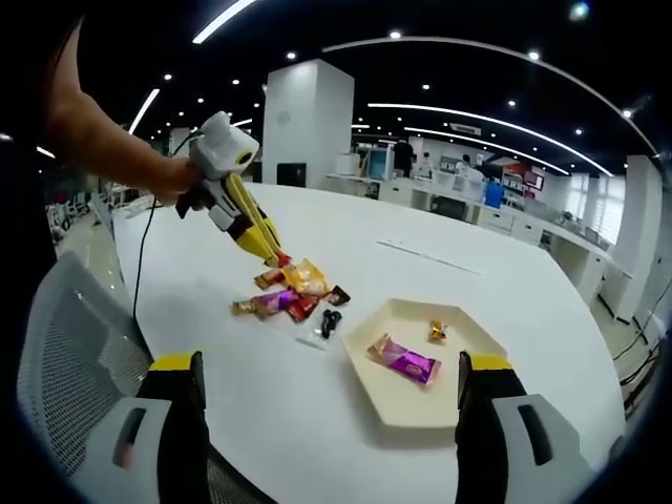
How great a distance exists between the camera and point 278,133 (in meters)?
2.917

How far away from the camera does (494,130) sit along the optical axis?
4.041 m

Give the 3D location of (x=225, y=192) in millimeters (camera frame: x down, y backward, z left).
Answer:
(-85, -261, 140)

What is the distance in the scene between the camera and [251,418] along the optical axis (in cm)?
16.3

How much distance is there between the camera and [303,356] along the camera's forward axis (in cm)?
24.8

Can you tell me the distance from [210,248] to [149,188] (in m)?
0.303

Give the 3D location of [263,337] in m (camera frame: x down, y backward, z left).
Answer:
(0.106, -0.269, 0.090)

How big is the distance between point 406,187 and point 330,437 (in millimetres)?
2498

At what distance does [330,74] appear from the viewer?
247.2 cm

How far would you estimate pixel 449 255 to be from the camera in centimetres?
56.0

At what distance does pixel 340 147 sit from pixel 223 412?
140.71 inches

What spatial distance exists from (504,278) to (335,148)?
3.181m

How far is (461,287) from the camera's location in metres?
0.411

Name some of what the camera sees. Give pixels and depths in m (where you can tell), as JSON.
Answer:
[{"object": "grey mesh chair", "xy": [62, 348]}, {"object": "tray", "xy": [420, 404], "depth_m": 0.181}, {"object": "white pillar", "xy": [303, 116], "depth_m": 2.611}]

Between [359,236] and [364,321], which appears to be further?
[359,236]

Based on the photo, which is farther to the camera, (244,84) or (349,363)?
(244,84)

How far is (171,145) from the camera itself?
460.9 cm

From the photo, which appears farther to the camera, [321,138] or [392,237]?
[321,138]
